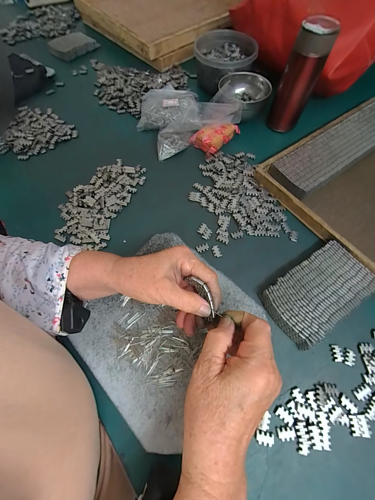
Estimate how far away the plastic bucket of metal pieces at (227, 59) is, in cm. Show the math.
Edges: (212, 30), (212, 95)
Real size ≈ 15.9 cm
Size in pixels = 95 - 30 = 65 px
Focal length ≈ 210 px
Depth = focal length × real size / size in pixels = 210 × 15.9 / 65 = 51.4 cm
